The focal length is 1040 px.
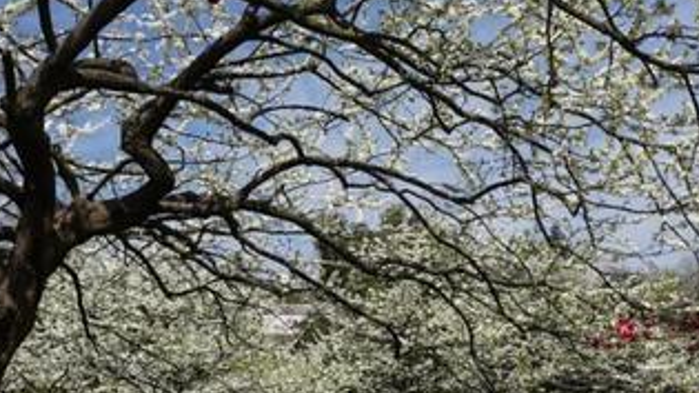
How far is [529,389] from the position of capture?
595 inches

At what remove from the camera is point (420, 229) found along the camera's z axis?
26.2ft

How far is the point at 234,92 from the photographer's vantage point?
6.67 metres

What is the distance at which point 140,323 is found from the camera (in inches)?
509

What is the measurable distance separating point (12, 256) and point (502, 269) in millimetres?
4288

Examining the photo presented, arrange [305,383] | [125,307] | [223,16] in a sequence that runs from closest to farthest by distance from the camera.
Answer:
1. [223,16]
2. [125,307]
3. [305,383]

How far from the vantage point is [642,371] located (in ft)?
50.6

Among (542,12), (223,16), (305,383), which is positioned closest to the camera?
(542,12)

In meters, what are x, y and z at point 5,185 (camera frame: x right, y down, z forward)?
(-2.11, -0.07, 6.36)

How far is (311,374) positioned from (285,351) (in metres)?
0.77

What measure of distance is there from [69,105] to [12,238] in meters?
1.14

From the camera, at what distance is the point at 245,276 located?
7.31 metres

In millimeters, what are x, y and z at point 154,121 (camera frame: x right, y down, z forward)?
(-1193, -462, 6337)

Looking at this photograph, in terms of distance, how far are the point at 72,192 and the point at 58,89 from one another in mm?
815

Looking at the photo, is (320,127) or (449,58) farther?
(320,127)

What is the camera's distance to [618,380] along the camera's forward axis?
15.4m

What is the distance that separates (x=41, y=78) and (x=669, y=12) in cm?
337

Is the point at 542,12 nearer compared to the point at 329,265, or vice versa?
the point at 542,12

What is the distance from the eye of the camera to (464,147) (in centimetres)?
737

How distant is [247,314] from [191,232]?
6407mm

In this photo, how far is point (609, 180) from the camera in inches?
258

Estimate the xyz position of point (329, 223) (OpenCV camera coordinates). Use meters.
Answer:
(-0.15, 0.20, 7.76)

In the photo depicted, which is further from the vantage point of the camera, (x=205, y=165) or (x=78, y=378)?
(x=78, y=378)
